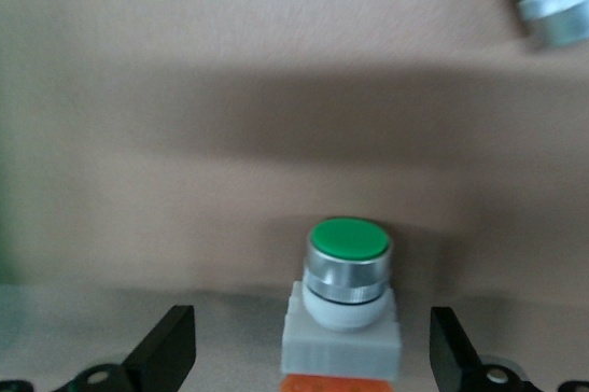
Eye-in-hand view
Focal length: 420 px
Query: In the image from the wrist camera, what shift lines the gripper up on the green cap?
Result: 1.2 cm to the right, 4.0 cm up.
